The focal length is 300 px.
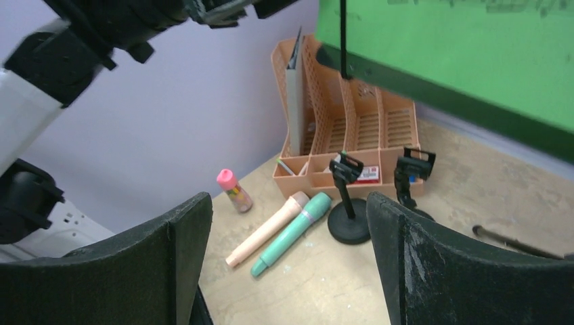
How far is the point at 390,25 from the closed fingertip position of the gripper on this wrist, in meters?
0.115

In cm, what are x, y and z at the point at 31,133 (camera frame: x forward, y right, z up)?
(29.9, -26.9, 3.5)

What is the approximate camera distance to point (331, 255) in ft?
1.980

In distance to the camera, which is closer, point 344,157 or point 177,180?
point 344,157

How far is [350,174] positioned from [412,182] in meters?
0.201

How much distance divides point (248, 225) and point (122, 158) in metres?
0.344

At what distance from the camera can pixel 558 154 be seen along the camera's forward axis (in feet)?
0.344

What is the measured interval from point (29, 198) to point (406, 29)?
1.563ft

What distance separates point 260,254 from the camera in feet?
2.158

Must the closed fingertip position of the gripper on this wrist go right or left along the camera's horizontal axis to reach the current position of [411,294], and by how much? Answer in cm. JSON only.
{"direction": "right", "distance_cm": 4.0}

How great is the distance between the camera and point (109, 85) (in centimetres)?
62.4

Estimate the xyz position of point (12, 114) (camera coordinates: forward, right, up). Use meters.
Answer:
(0.279, -0.269, 0.051)

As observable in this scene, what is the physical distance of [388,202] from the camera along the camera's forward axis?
12.4 centimetres

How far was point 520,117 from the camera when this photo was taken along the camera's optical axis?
116 mm

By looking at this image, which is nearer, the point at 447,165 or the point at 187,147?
the point at 447,165

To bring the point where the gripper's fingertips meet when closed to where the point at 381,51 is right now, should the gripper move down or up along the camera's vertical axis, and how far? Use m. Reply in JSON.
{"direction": "up", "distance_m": 0.085}

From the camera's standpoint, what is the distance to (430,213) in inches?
23.44

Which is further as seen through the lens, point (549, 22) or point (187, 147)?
point (187, 147)

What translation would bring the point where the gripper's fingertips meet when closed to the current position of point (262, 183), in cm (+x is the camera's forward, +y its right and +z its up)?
(67.9, -8.4, -2.9)

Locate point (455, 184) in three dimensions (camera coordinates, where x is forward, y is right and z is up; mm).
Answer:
(621, 347, -36)

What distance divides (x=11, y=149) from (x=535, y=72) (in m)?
0.433

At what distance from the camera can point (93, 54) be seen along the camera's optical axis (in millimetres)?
262

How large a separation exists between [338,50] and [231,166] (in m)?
0.702

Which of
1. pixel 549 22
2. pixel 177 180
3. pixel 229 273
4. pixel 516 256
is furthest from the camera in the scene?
pixel 177 180

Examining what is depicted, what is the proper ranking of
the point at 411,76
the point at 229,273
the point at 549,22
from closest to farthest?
the point at 549,22 → the point at 411,76 → the point at 229,273

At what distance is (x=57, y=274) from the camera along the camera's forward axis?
51 millimetres
